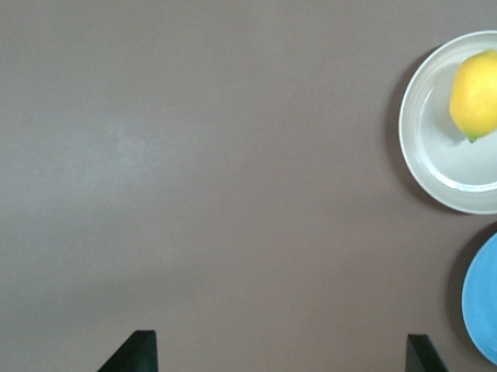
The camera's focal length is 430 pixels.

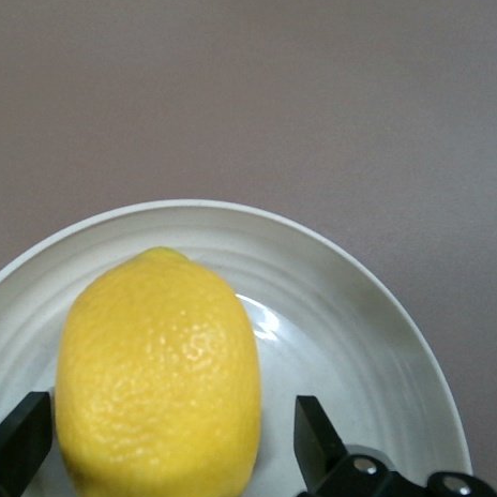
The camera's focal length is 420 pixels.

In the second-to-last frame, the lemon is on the right.
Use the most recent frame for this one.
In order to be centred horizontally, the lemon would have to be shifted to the right.
